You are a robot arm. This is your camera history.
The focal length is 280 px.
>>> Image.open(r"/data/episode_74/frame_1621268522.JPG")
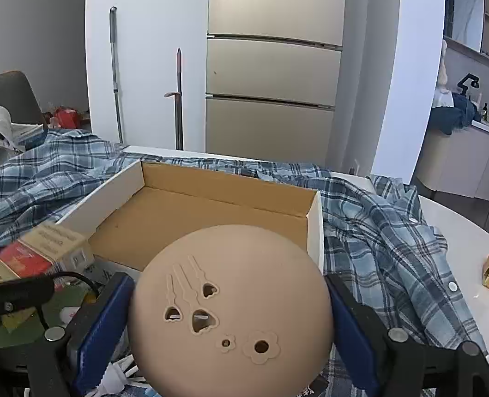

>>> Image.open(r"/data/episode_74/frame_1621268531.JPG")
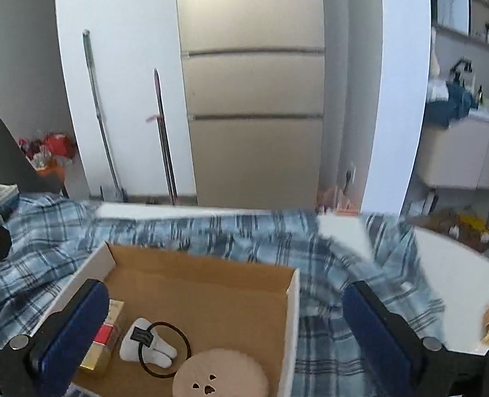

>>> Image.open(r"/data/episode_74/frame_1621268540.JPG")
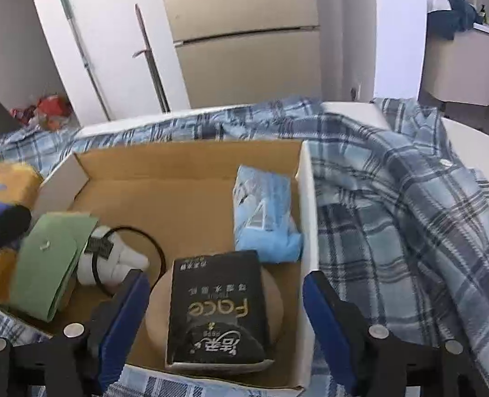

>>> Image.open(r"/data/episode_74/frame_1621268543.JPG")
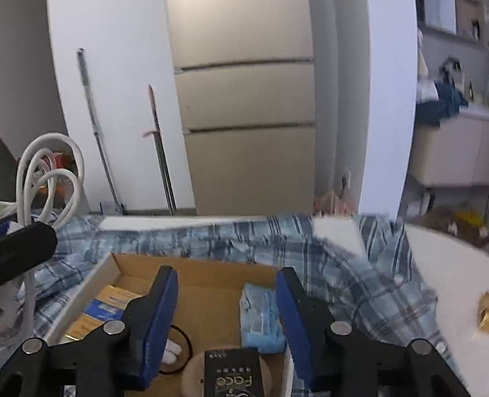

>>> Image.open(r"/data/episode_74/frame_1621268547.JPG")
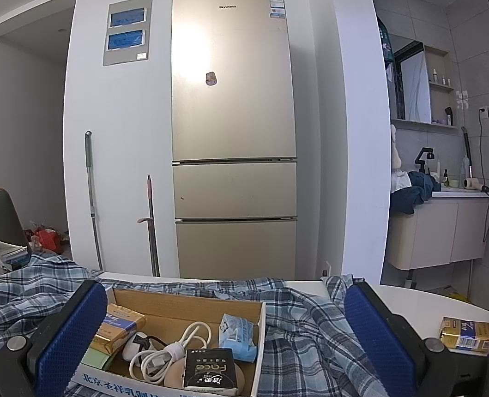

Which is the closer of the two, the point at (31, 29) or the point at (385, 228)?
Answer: The point at (385, 228)
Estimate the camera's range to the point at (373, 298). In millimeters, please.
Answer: 87 mm
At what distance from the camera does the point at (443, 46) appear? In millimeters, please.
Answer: 1552 mm
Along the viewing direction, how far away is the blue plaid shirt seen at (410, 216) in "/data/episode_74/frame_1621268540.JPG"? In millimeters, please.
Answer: 177 mm
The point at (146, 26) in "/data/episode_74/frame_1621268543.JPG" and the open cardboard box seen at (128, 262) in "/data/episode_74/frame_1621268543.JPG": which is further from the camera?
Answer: The point at (146, 26) in "/data/episode_74/frame_1621268543.JPG"
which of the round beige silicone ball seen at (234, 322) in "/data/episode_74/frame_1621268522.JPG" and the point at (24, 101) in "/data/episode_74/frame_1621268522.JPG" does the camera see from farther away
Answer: The point at (24, 101) in "/data/episode_74/frame_1621268522.JPG"
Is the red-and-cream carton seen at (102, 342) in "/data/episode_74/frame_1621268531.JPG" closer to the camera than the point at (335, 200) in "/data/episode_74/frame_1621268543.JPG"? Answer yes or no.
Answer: Yes
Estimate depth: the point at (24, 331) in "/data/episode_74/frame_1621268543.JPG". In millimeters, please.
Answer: 98 mm
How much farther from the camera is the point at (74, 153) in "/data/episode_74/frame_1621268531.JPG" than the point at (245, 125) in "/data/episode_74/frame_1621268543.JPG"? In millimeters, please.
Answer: 1587 mm
